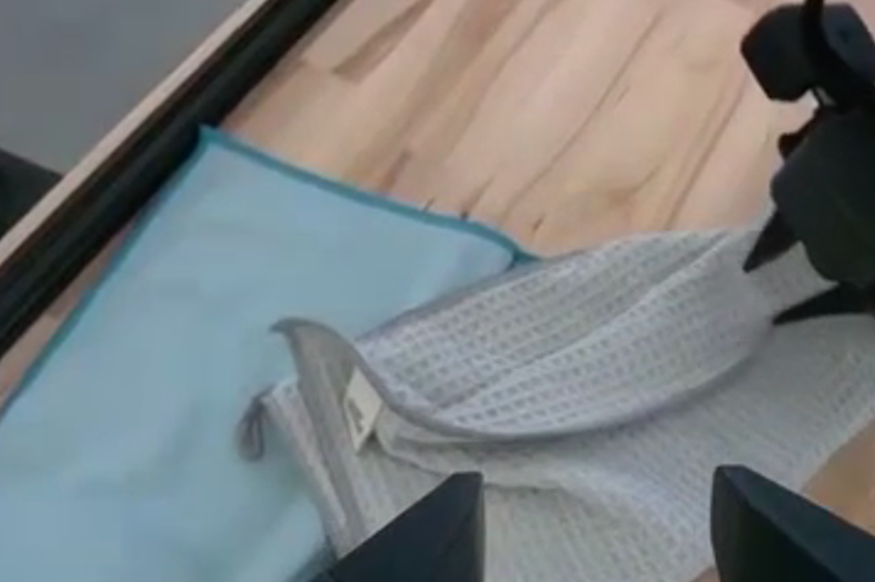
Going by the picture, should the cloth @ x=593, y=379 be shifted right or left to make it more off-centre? right
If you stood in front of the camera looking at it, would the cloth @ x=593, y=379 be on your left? yes
